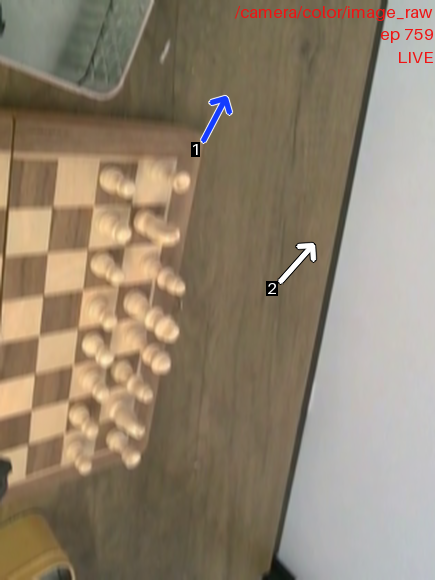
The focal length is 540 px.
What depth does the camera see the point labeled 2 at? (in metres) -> I'd estimate 0.570 m.
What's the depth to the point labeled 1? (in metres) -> It's roughly 0.413 m from the lens.
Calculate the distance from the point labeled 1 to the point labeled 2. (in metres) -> About 0.208 m, straight-line.
